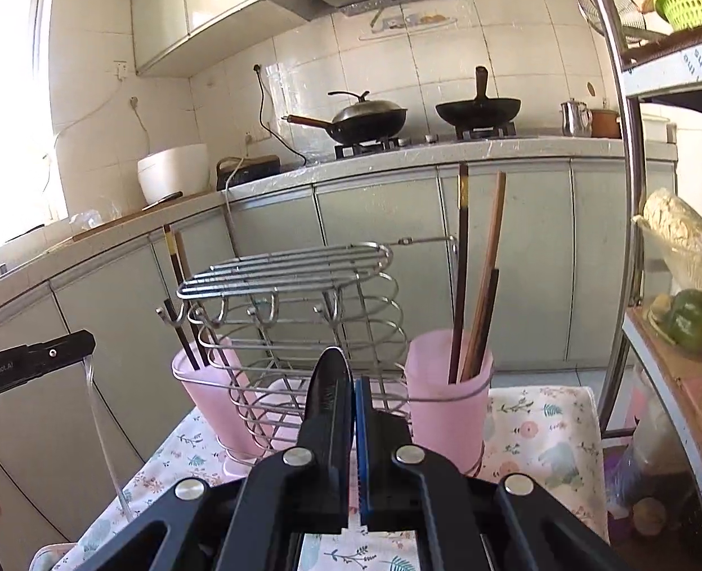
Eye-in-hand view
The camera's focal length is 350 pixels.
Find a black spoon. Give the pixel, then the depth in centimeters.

(x=328, y=392), 11.1 centimeters

